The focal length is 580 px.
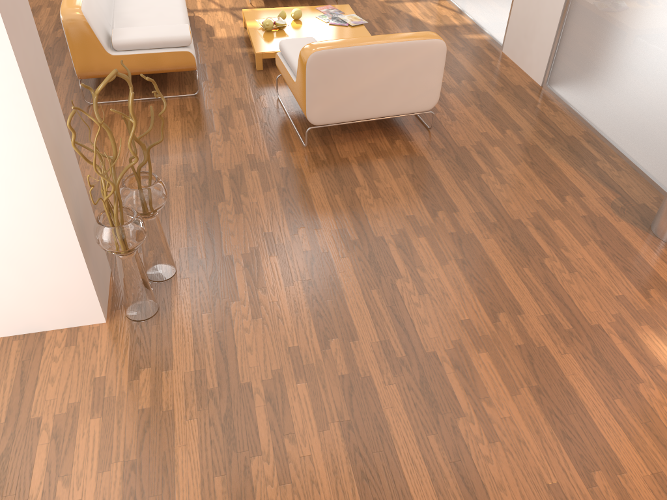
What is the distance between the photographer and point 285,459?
6.92 ft

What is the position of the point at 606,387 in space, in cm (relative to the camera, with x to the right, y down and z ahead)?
(113, 57, 239)

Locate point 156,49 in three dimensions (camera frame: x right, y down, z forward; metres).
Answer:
(-1.23, -1.39, 4.01)

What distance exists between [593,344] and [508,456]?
29.3 inches

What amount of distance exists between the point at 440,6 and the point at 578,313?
4274 millimetres

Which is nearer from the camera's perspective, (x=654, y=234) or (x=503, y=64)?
(x=654, y=234)

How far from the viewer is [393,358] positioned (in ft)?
8.11

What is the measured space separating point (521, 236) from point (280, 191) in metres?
1.38

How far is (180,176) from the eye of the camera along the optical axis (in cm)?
347

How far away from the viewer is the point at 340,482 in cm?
205

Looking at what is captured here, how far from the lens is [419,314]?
105 inches

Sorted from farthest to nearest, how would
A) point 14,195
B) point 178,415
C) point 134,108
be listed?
point 134,108 → point 178,415 → point 14,195

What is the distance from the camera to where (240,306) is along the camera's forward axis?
8.79 ft

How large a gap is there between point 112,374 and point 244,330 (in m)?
0.57

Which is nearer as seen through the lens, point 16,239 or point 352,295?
point 16,239

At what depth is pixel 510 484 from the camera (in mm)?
2059

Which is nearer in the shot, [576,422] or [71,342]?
[576,422]

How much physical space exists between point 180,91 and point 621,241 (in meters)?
3.16

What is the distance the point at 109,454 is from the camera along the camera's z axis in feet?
6.90

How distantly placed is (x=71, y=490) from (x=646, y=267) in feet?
9.15

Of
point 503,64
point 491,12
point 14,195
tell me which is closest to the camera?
point 14,195

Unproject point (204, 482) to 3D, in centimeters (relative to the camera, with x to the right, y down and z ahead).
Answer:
(-45, 82, 203)

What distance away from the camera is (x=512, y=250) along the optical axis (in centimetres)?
303
